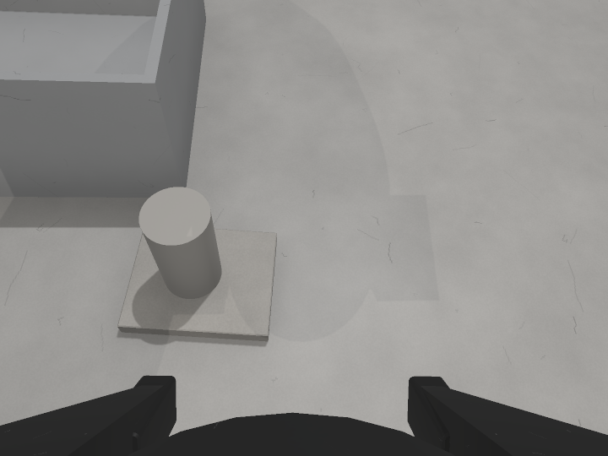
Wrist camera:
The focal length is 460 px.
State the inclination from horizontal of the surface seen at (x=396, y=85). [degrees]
0
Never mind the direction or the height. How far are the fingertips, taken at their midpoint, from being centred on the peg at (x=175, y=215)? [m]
0.08
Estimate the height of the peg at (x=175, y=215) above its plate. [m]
0.05
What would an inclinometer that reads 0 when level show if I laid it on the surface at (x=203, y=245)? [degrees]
90
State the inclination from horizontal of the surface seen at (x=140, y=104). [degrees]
90
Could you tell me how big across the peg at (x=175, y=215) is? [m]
0.03
